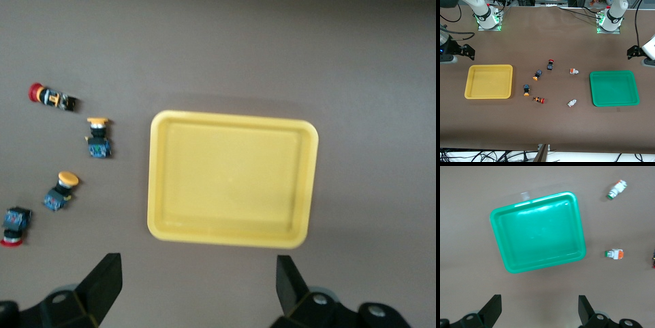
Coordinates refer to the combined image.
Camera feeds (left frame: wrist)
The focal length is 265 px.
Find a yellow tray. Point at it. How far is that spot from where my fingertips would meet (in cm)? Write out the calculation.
Where the fingertips would meet: pixel (202, 261), depth ~ 16.4 cm
Yellow tray: pixel (231, 124), depth ~ 52.5 cm
Ahead = object depth - fingertip depth = 52.5 - 16.4 = 36.1 cm
Right of the fingertips ~ 3.5 cm
Down from the fingertips ~ -14.1 cm
Distance = sqrt(ahead**2 + right**2 + down**2) = sqrt(36.1**2 + 3.5**2 + (-14.1)**2) = 38.9 cm
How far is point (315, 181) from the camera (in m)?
0.558
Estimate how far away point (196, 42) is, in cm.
52.2
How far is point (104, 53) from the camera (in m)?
0.524
